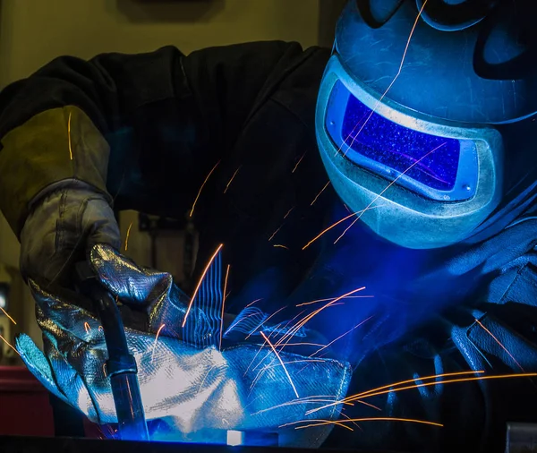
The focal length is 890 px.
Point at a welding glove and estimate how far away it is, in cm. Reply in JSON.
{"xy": [180, 362], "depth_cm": 78.0}
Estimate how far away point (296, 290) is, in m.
0.952
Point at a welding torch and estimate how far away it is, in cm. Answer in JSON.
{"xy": [117, 357], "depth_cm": 71.6}
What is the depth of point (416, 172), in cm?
83.5
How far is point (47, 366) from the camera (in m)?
0.778
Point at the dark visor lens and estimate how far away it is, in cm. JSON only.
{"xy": [395, 143], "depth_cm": 83.9}
